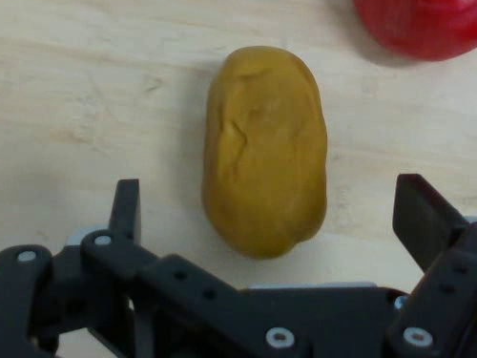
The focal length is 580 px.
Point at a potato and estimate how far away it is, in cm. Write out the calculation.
Location: (264, 148)
Opposite edges: (263, 258), (266, 46)
Span in the image = √((266 − 263)² + (258 − 46)²) = 212 px
Physical span ≈ 9.3 cm
Depth = focal length × physical span ÷ span in the image = 580 × 9.3 ÷ 212 = 25.4 cm
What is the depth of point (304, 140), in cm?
24.3
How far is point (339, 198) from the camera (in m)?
0.284
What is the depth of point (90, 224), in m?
0.275
